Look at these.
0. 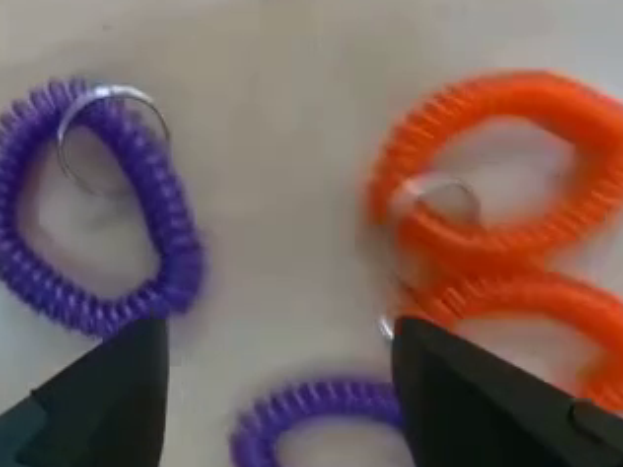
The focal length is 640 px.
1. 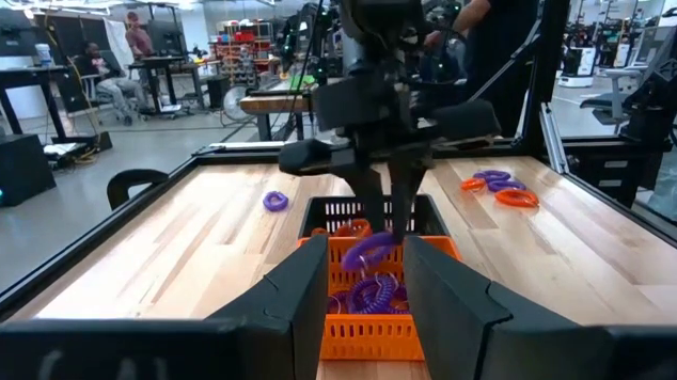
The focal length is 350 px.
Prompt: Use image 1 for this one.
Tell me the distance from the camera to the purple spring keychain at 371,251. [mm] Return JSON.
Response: {"value_mm": 314}

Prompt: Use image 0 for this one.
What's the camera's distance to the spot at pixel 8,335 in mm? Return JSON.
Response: {"value_mm": 146}

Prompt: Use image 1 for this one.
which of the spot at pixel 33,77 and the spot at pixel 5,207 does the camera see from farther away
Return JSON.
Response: {"value": "spot at pixel 33,77"}

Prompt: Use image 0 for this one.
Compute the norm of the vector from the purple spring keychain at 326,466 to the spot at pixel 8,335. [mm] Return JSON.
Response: {"value_mm": 85}

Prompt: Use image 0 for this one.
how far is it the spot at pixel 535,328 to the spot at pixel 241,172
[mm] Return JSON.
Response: {"value_mm": 78}

